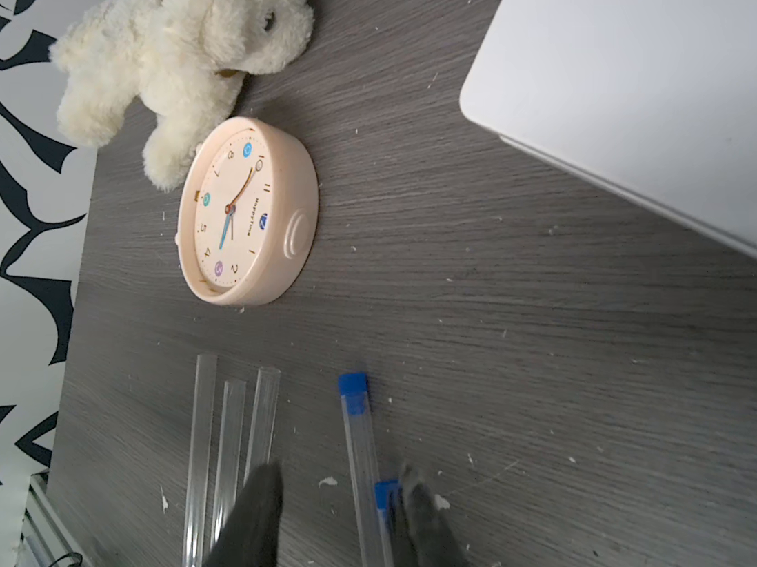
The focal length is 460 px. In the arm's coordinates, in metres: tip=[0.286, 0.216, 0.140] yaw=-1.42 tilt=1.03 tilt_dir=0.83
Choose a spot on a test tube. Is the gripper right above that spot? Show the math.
Test tube: pixel (353, 384)
Going straight down, the gripper lands at: (592, 426)
Offset right in the image ≈ -0.112 m
Offset up in the image ≈ 0.011 m
Image right, in the arm's axes = (cos(yaw), sin(yaw)) = (cos(-1.42), sin(-1.42)) = (0.150, -0.989)
Image up, in the arm's axes = (-sin(yaw), cos(yaw)) = (0.989, 0.150)
Move = offset right * image right + offset up * image up = -0.112 * (0.150, -0.989) + 0.011 * (0.989, 0.150) = (-0.006, 0.112) m
Target = tip + move = (0.286, 0.216) + (-0.006, 0.112) = (0.280, 0.328) m
Length of the move = sqrt((-0.006)^2 + 0.112^2) = 0.112 m
Lined up (within 0.02 m)? 0.112 >= 0.02, so no
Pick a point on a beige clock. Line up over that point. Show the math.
Beige clock: pixel (247, 218)
Going straight down, the gripper lands at: (592, 426)
Offset right in the image ≈ -0.184 m
Offset up in the image ≈ 0.106 m
Image right, in the arm's axes = (cos(yaw), sin(yaw)) = (cos(-1.42), sin(-1.42)) = (0.150, -0.989)
Image up, in the arm's axes = (-sin(yaw), cos(yaw)) = (0.989, 0.150)
Move = offset right * image right + offset up * image up = -0.184 * (0.150, -0.989) + 0.106 * (0.989, 0.150) = (0.077, 0.198) m
Target = tip + move = (0.286, 0.216) + (0.077, 0.198) = (0.363, 0.414) m
Length of the move = sqrt(0.077^2 + 0.198^2) = 0.212 m
Already lined up (within 0.02 m)? 0.212 >= 0.02, so no
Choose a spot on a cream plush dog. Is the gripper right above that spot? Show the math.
Cream plush dog: pixel (215, 20)
Going straight down, the gripper lands at: (592, 426)
Offset right in the image ≈ -0.151 m
Offset up in the image ≈ 0.204 m
Image right, in the arm's axes = (cos(yaw), sin(yaw)) = (cos(-1.42), sin(-1.42)) = (0.150, -0.989)
Image up, in the arm's axes = (-sin(yaw), cos(yaw)) = (0.989, 0.150)
Move = offset right * image right + offset up * image up = -0.151 * (0.150, -0.989) + 0.204 * (0.989, 0.150) = (0.179, 0.180) m
Target = tip + move = (0.286, 0.216) + (0.179, 0.180) = (0.465, 0.396) m
Length of the move = sqrt(0.179^2 + 0.180^2) = 0.254 m
Lined up (within 0.02 m)? 0.254 >= 0.02, so no
